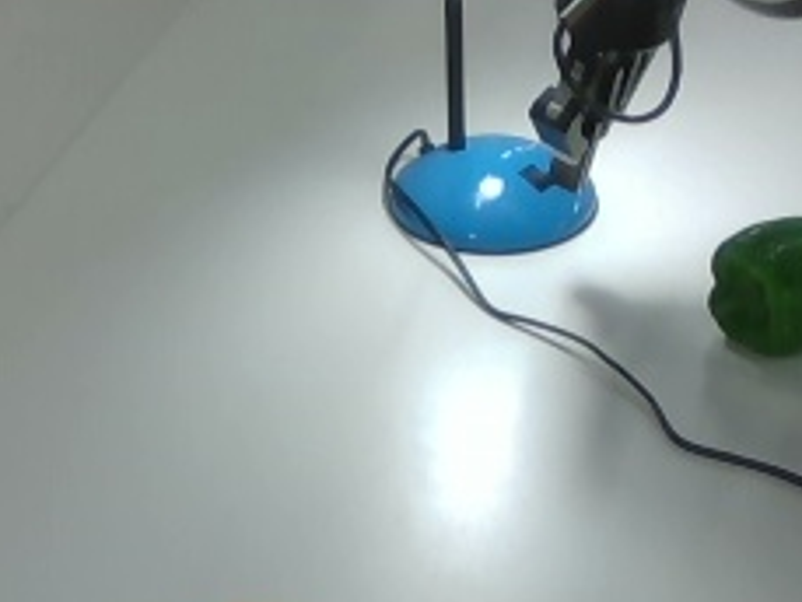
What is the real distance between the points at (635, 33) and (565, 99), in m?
0.056
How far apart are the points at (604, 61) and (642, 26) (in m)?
0.038
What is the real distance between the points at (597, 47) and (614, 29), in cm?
1.6
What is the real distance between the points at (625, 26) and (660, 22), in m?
0.022
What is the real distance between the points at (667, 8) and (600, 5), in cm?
3.8
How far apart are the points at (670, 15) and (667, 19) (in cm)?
0.4
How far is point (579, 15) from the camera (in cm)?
122.4
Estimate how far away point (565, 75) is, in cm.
124.9
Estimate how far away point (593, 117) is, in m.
1.287
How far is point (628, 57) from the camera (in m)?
1.276
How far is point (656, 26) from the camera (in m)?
1.220
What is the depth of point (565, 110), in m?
1.247
